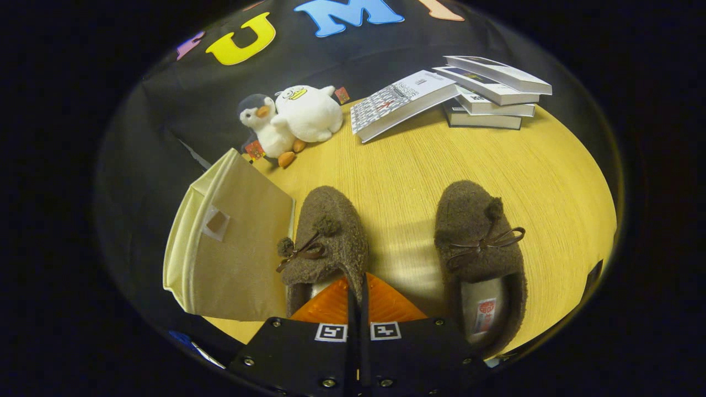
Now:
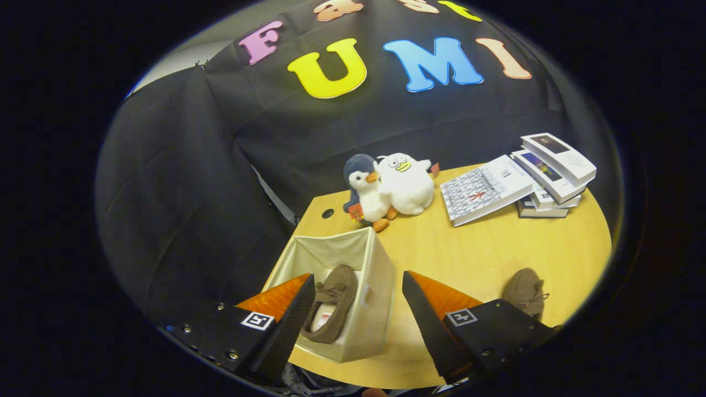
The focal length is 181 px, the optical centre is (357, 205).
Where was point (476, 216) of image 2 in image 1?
[387, 127]
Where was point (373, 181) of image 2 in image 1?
[264, 114]
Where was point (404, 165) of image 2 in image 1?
[298, 93]
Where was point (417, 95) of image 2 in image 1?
[327, 39]
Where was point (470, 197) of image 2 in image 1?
[376, 109]
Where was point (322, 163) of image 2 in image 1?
hidden
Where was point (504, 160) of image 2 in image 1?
[421, 73]
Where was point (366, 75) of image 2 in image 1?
[275, 35]
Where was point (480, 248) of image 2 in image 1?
[395, 163]
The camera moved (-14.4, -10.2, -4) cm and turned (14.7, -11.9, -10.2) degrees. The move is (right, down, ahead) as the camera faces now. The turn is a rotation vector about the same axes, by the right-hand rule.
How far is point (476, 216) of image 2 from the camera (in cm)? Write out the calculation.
In image 1: (387, 127)
Lens distortion: too large to triangulate
Depth ≈ 37.8 cm
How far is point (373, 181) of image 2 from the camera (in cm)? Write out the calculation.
In image 1: (264, 114)
Lens distortion: too large to triangulate
Depth ≈ 46.3 cm
